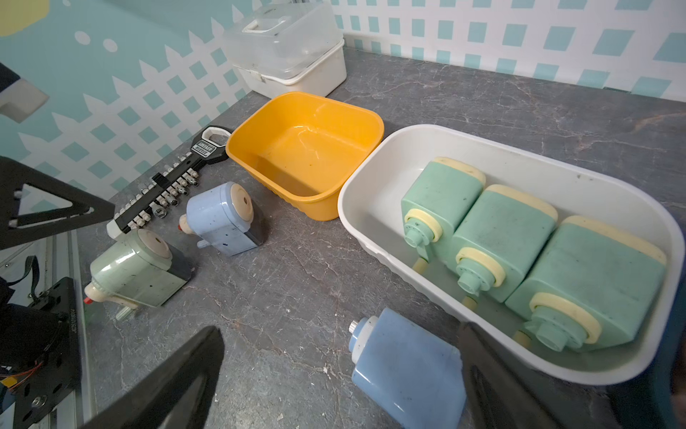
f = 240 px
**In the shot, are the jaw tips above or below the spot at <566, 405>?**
above

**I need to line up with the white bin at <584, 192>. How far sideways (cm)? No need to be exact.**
right by 22 centimetres

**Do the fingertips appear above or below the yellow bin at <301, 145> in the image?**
below

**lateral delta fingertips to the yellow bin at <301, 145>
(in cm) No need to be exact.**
left by 7 centimetres

